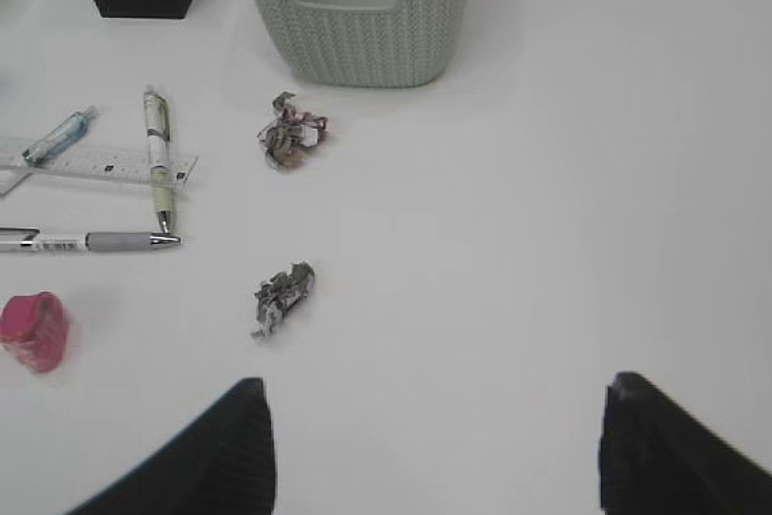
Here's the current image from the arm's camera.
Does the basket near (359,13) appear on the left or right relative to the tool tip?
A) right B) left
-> B)
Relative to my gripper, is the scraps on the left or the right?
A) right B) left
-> B)
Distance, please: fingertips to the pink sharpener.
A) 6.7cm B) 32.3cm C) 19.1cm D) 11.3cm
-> B)
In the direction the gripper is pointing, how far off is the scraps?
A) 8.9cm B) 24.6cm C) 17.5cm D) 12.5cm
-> B)
